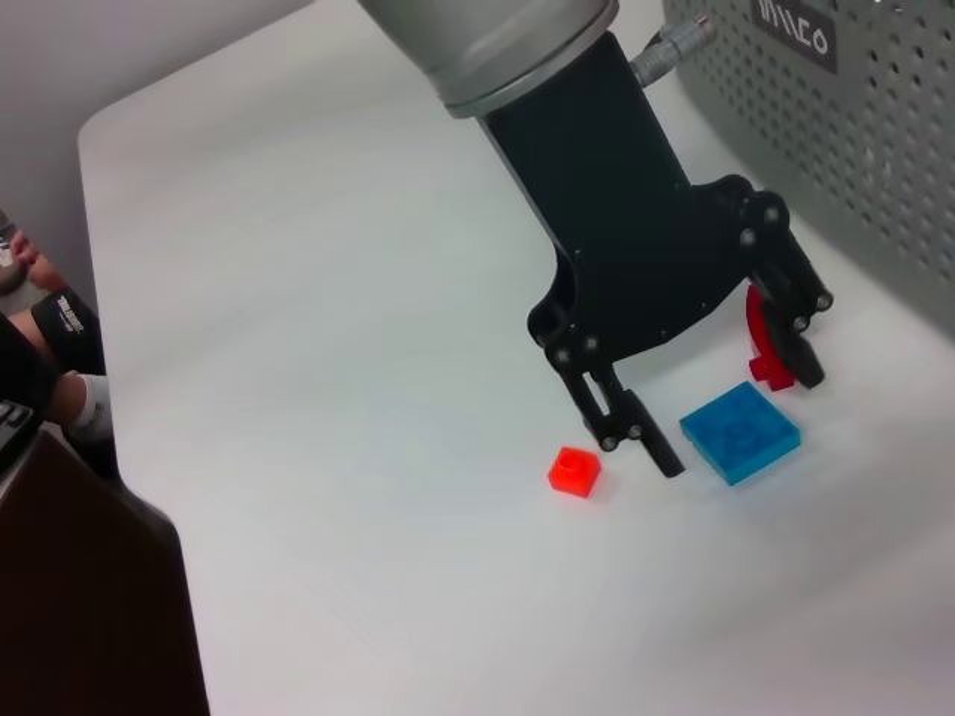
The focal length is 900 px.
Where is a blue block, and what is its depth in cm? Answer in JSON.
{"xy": [740, 433], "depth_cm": 34.6}
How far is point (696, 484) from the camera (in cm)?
34.9
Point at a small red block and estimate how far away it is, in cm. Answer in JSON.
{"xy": [575, 470], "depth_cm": 35.6}
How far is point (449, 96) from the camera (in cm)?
24.4
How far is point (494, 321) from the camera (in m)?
0.44
